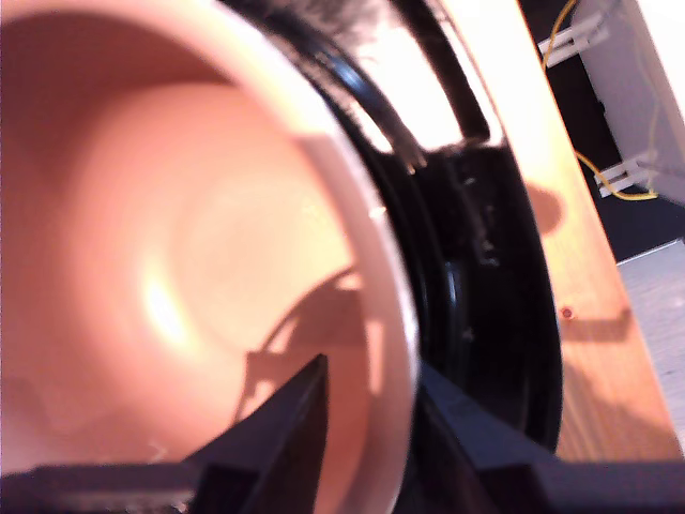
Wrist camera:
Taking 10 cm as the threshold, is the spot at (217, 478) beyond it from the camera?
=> no
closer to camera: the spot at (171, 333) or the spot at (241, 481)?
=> the spot at (241, 481)
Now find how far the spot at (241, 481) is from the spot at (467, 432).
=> about 4.1 cm
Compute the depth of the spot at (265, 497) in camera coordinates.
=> about 7.9 cm
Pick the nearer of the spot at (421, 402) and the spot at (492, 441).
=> the spot at (492, 441)
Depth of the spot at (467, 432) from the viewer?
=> about 8.8 cm
